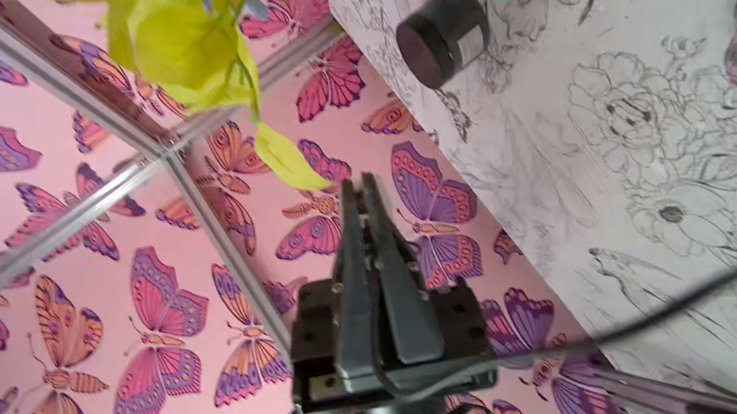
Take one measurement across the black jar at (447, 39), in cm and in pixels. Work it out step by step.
Real span ≈ 6.4 cm
Opposite edges: (421, 7), (468, 64)
Span in the image = √((468 − 421)² + (64 − 7)²) = 74 px
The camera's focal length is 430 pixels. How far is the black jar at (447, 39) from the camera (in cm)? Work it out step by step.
Distance = focal length × real span / span in the image = 430 × 6.4 / 74 = 37.2 cm
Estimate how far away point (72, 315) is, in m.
0.790
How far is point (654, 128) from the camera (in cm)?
30.1
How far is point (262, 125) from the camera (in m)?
0.196
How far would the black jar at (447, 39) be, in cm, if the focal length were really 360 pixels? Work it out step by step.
Distance = focal length × real span / span in the image = 360 × 6.4 / 74 = 31.1 cm
